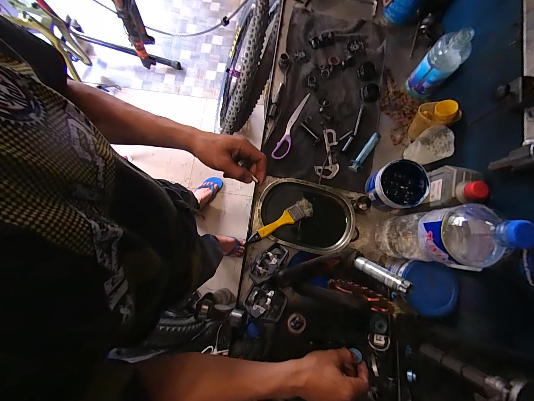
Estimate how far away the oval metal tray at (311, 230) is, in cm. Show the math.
Edge pixels: (260, 216), (354, 216)
Real span across the line of sight ≈ 22.0 cm
Apparent span = 354 - 260 = 94 px
Focal length ≈ 240 px
Distance = focal length · real span / apparent span = 240 · 22.0 / 94 = 56.2 cm
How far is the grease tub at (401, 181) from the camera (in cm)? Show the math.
Edge pixels: (364, 184), (429, 184)
Real span across the line of sight ≈ 14.5 cm
Apparent span = 429 - 364 = 65 px
Distance = focal length · real span / apparent span = 240 · 14.5 / 65 = 53.5 cm
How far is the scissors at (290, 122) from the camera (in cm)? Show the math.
Edge pixels: (310, 93), (275, 159)
Real span across the line of sight ≈ 18.6 cm
Apparent span = √((310 - 275)² + (159 - 93)²) = 75 px
Distance = focal length · real span / apparent span = 240 · 18.6 / 75 = 59.5 cm
